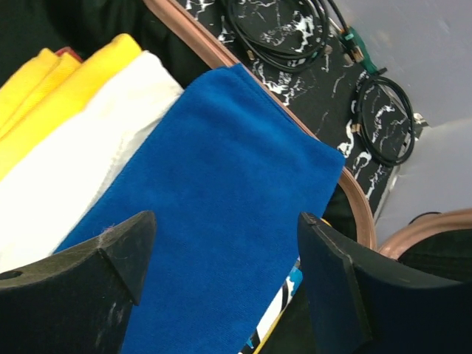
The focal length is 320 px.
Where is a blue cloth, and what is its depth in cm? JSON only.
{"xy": [227, 170], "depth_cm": 24.5}
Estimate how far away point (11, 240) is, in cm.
19.1
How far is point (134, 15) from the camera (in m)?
0.260
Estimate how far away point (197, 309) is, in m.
0.230
